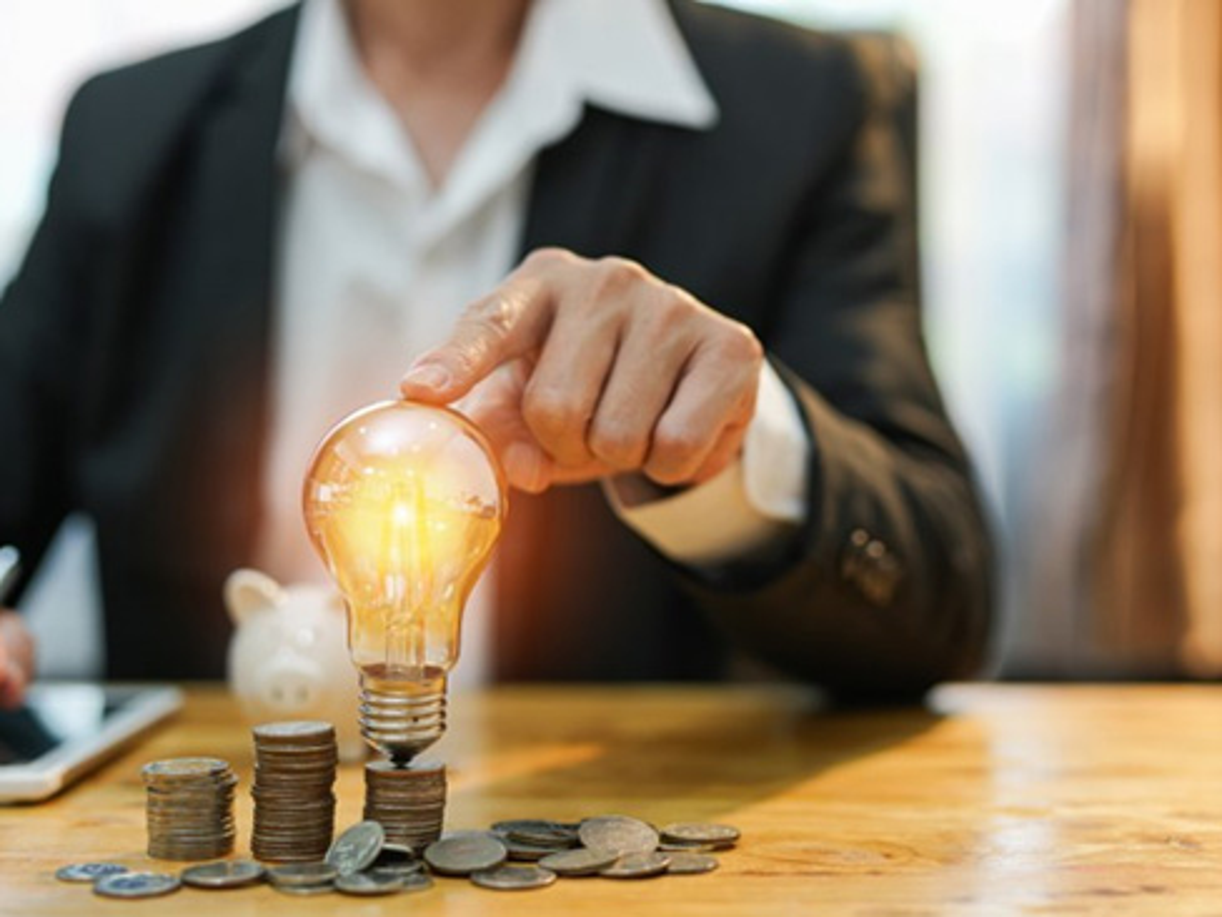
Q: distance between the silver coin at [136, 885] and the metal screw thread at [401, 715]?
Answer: About 97 mm.
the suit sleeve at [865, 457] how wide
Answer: About 143 mm.
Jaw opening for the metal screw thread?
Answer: About 26 mm.
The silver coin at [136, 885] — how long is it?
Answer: About 26 mm.
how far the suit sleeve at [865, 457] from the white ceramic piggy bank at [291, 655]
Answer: About 297 mm.
